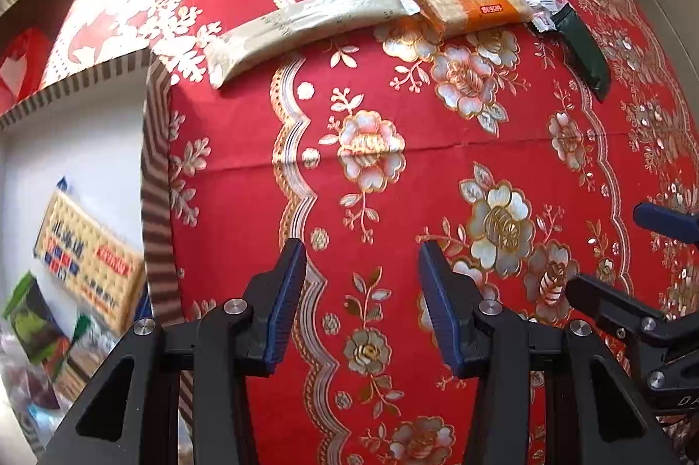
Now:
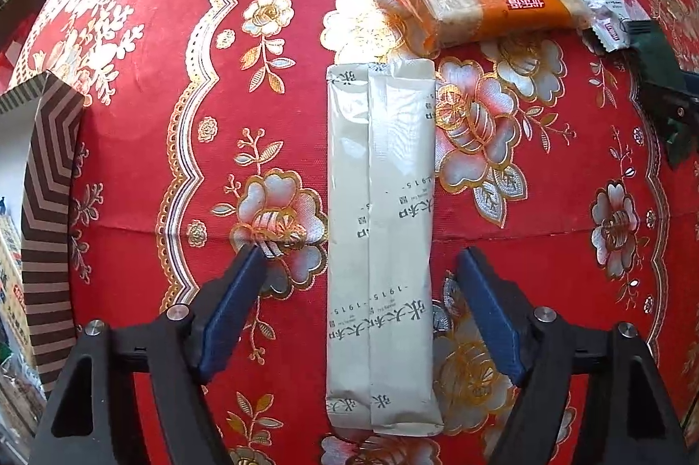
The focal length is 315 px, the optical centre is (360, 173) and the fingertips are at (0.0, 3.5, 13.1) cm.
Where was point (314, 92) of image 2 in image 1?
[376, 65]
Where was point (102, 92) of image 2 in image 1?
[188, 72]
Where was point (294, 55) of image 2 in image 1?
[356, 44]
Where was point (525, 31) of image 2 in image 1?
[492, 26]
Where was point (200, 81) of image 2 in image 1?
[291, 61]
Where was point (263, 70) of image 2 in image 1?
[337, 53]
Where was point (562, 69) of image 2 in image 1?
[517, 48]
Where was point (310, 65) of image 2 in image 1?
[369, 49]
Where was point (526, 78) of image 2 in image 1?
[495, 54]
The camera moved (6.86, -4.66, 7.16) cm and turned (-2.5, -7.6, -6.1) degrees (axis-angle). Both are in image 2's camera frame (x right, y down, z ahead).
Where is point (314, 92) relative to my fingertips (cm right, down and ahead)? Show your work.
Same point in image 1: (376, 65)
Lens distortion: small
Without the rotation = (376, 65) rotated by (2.5, 7.6, 6.1) degrees = (432, 52)
Disparity in x = 432 - 314 = 118 px
Pixels from centre = 432 - 360 = 72 px
Depth = (focal length × move right - pixels from centre × move ahead) / disparity = (315 × 6.86 - 72 × 7.16) / 118 = (2160.9 - 515.52) / 118 = 1645.38 / 118 = 13.9 cm
Right of the camera = (x - centre x) × depth / focal length = (314 - 360) × 13.9 / 315 = -2.0 cm
Down from the camera = (y - centre y) × depth / focal length = (92 - 173) × 13.9 / 315 = -3.6 cm
Offset = (right, down, depth) - fingertips = (-2.0, -3.6, 13.9) - (0.0, 3.5, 13.1) = (-2.0, -7.1, 0.8) cm
Between the fingers? no
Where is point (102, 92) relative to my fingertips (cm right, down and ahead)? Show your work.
Same point in image 1: (188, 72)
Lens distortion: too large to triangulate
Depth by eye ≈ 14.1 cm
Right of the camera ≈ -16.0 cm
Down from the camera ≈ -5.1 cm
Offset = (right, down, depth) - fingertips = (-16.0, -5.1, 14.1) - (0.0, 3.5, 13.1) = (-16.0, -8.6, 1.0) cm
Between the fingers? no
